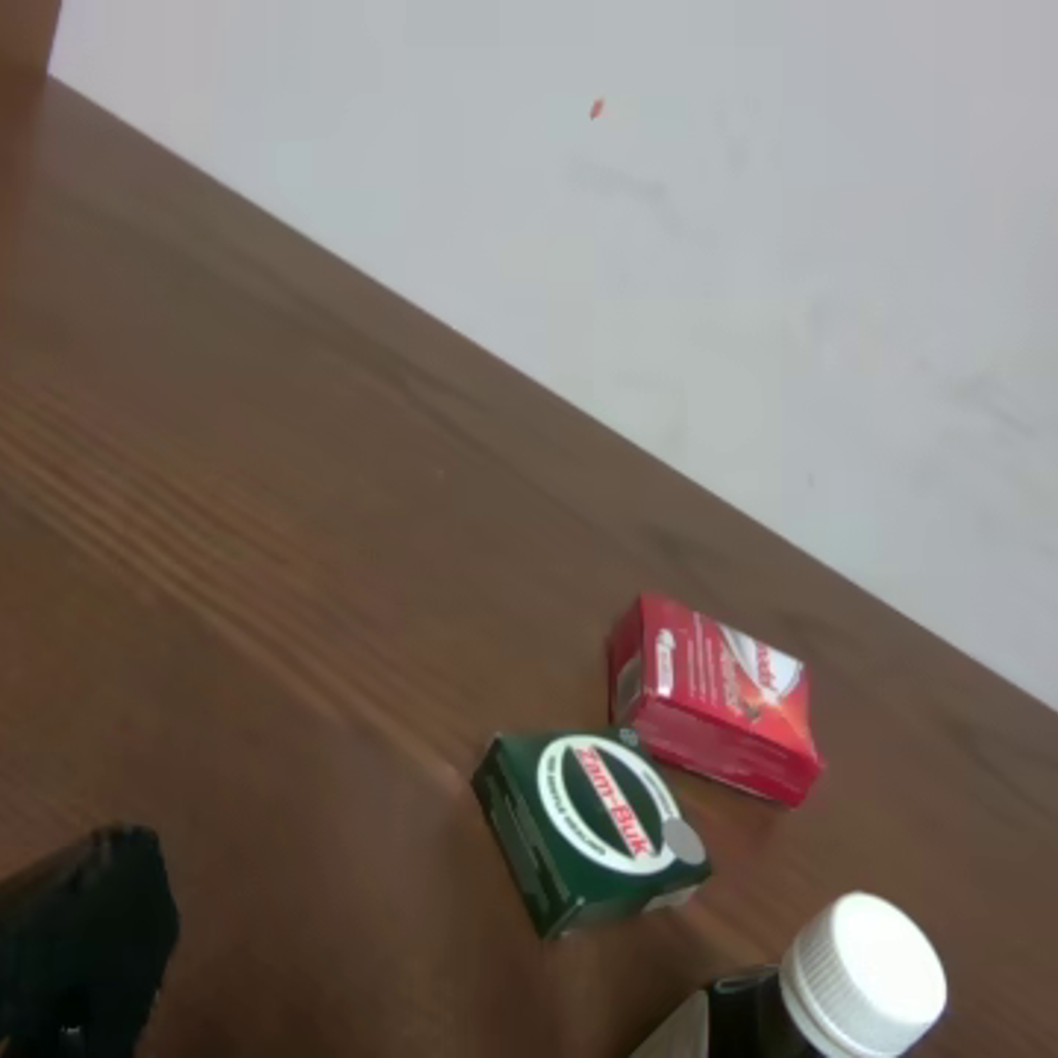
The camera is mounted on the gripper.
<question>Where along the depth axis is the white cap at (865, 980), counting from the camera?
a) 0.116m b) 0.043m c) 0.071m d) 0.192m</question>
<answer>d</answer>
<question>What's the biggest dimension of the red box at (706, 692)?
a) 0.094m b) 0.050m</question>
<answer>a</answer>
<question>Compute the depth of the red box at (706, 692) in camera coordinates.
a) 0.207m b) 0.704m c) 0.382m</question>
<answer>c</answer>
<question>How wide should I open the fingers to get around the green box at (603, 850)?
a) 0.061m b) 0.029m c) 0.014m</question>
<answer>a</answer>
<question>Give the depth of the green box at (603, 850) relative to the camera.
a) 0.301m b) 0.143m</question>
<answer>a</answer>
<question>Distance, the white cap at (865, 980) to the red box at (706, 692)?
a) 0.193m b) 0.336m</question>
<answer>a</answer>
